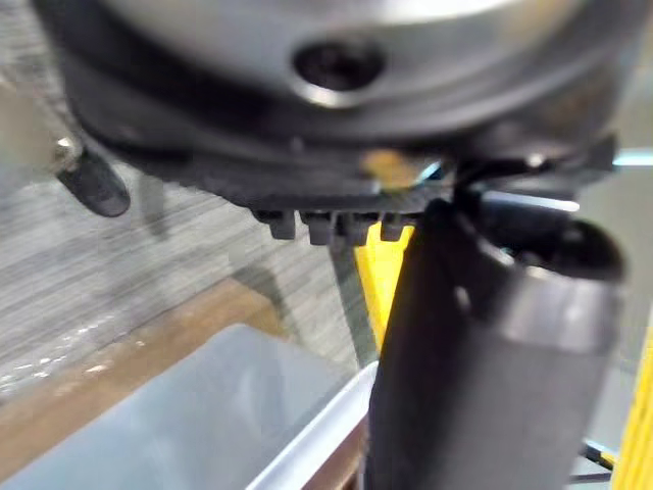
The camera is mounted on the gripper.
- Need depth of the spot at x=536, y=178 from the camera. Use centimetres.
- In this image, the depth of the spot at x=536, y=178 is roughly 5.3 centimetres.
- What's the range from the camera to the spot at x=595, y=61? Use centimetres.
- The spot at x=595, y=61 appears at a camera distance of 4.2 centimetres.
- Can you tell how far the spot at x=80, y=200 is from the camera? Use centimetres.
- The spot at x=80, y=200 lies at roughly 52.9 centimetres from the camera.
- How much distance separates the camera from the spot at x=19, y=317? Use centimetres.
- The distance between the lens and the spot at x=19, y=317 is 51.6 centimetres.
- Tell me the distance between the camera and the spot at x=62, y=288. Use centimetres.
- In camera coordinates, the spot at x=62, y=288 has a depth of 54.7 centimetres.
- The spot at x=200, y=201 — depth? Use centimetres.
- From the lens, the spot at x=200, y=201 is about 66.2 centimetres away.
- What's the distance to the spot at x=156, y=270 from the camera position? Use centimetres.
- The photo places the spot at x=156, y=270 at a depth of 64.0 centimetres.
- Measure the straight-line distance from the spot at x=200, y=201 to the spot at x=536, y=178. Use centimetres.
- The spot at x=200, y=201 and the spot at x=536, y=178 sit about 70.7 centimetres from each other.
